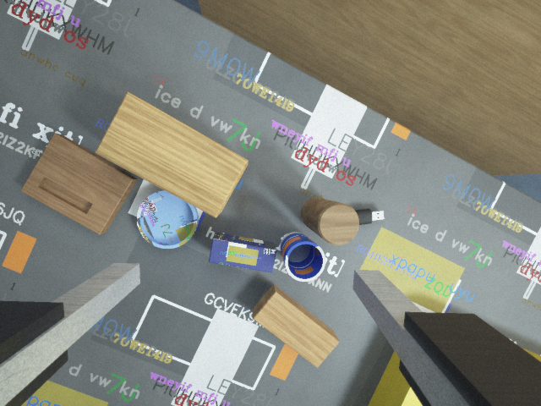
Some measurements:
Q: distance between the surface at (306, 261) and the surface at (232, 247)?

Approximately 0.070m.

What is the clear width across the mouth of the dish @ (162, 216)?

Approximately 0.046m.

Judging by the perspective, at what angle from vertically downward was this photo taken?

Approximately 7 deg.

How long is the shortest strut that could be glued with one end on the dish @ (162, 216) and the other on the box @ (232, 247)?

Approximately 0.018m.

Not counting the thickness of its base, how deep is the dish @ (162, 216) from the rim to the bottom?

Approximately 0.007m.

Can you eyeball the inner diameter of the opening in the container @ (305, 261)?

Approximately 0.028m.

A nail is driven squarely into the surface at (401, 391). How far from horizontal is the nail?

Approximately 0 deg.

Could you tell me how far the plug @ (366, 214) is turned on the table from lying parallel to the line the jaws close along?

Approximately 8 deg.

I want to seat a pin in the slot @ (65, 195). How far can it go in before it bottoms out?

Approximately 0.005m.

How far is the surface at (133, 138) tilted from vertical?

Approximately 90 deg.

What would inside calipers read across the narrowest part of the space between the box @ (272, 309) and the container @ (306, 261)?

Approximately 0.026m.

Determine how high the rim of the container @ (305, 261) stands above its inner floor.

Approximately 0.044m.

